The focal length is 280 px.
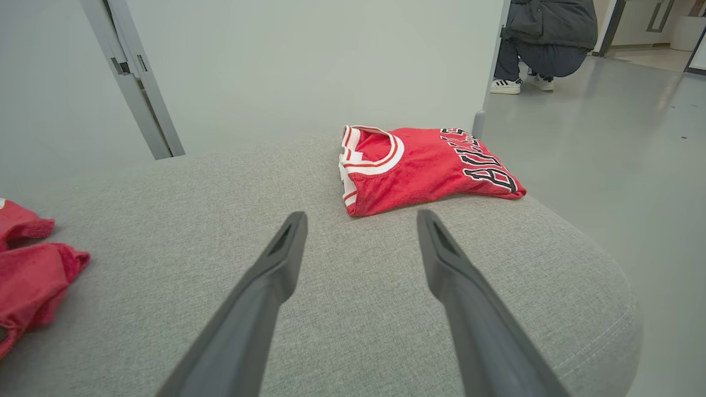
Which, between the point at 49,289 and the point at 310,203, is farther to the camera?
the point at 310,203

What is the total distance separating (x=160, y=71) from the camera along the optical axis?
24.56 inches

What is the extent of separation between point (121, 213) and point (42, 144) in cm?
59.1

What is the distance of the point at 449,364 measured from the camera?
189 mm

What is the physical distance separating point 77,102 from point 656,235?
196.4cm

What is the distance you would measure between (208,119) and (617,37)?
516.9 centimetres

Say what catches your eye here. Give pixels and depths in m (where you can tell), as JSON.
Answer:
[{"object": "garment", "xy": [28, 276]}, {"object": "person", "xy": [547, 37], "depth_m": 1.790}]

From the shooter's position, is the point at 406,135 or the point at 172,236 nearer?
the point at 172,236

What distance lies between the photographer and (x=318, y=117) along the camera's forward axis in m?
0.82

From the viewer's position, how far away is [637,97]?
2358 mm

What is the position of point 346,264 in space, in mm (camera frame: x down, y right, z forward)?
(59, -6, 245)

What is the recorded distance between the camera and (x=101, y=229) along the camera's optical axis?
28.1 cm

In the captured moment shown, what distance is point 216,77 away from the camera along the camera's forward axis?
2.202ft

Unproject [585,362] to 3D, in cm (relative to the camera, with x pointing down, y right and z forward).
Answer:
(12.3, 17.4, 20.0)

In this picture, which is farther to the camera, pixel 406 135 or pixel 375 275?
pixel 406 135

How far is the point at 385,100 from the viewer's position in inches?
33.87

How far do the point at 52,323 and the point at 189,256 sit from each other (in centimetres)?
10.7

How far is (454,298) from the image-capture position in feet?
0.25
